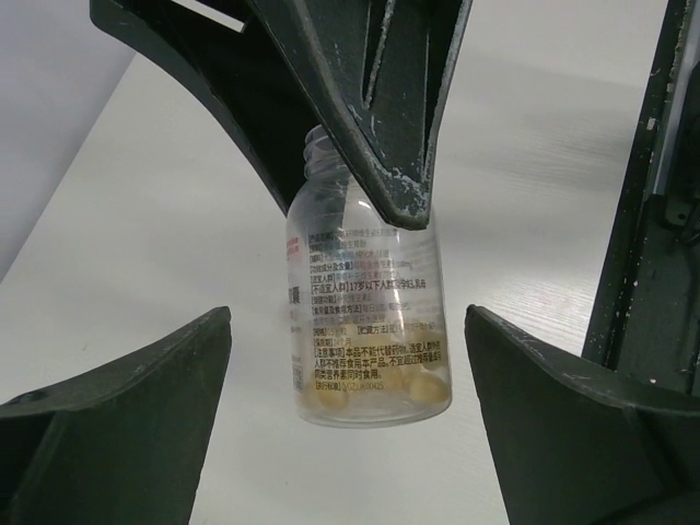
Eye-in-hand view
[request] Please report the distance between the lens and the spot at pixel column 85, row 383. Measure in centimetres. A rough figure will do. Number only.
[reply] 9
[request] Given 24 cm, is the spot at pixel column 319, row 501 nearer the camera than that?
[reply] No
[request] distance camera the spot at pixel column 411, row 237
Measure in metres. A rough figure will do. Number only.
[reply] 0.12
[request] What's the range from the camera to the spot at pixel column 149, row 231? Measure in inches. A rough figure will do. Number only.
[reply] 22
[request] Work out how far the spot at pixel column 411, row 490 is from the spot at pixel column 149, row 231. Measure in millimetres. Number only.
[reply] 433
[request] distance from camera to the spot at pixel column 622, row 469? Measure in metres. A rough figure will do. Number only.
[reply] 0.06
